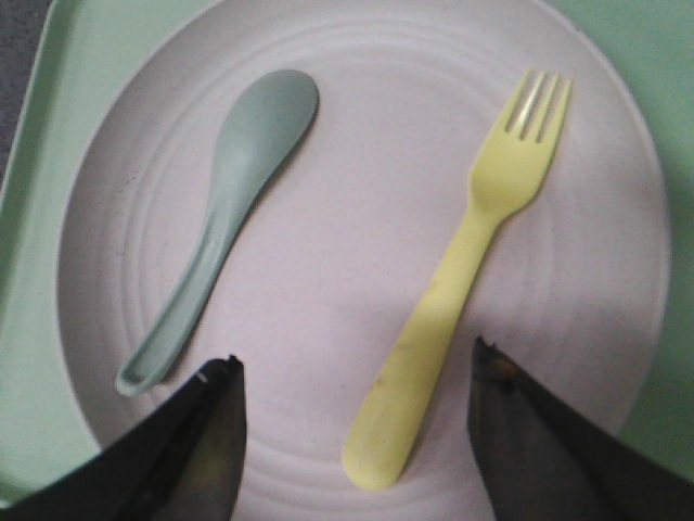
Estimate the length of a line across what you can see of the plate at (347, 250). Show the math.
Physical span ≈ 22.1 cm
Edges: (61, 260), (667, 260)
Span in pixels = 667 − 61 = 606 px
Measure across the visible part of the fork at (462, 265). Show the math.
Physical span ≈ 16.4 cm
Edges: (355, 484), (556, 74)
Span in pixels = √((556 − 355)² + (484 − 74)²) = 457 px
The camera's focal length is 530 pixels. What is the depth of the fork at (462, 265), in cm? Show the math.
Depth = focal length × physical span ÷ span in pixels = 530 × 16.4 ÷ 457 = 19.0 cm
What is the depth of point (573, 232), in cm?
19.2
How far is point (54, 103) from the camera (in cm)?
27.9
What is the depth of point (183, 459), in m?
0.078
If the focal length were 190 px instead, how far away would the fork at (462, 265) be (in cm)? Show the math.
Depth = focal length × physical span ÷ span in pixels = 190 × 16.4 ÷ 457 = 6.8 cm
